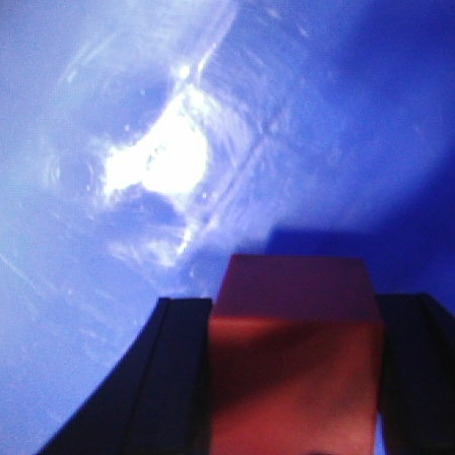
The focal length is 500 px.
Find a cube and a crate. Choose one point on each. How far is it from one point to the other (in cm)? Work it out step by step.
Cube: at (296, 359), depth ≈ 9.3 cm
Crate: at (171, 160), depth ≈ 16.2 cm
Difference across the image ≈ 5.7 cm
Depth difference = 16.2 - 9.3 = 6.9 cm
Total distance = sqrt(difference across the image^2 + depth difference^2) = sqrt(5.7^2 + 6.9^2) = 8.9 cm
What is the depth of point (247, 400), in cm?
9.6
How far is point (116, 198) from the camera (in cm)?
16.5
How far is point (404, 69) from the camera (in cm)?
15.9
